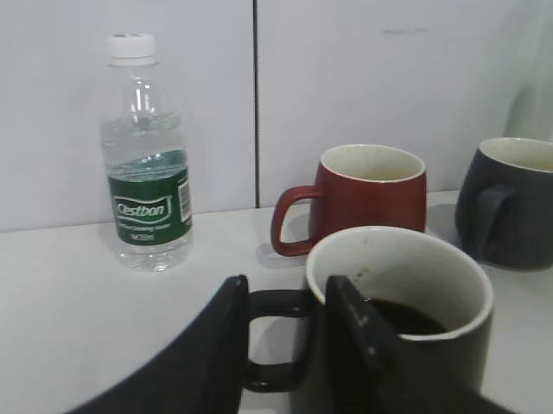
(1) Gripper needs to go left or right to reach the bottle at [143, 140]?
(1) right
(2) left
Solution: (2)
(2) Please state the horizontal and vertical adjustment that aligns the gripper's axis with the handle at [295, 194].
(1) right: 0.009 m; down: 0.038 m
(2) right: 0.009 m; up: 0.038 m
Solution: (1)
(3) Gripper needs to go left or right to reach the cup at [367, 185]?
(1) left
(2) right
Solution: (2)
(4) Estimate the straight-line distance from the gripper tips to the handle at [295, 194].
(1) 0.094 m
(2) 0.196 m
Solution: (2)
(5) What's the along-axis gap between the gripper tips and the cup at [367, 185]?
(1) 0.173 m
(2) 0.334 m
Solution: (1)
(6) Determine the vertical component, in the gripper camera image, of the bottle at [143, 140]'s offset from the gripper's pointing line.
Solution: Up: 0.002 m.
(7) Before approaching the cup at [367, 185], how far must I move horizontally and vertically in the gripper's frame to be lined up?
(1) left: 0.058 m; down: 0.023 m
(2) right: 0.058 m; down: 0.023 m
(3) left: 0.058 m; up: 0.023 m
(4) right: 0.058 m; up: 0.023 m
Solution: (2)
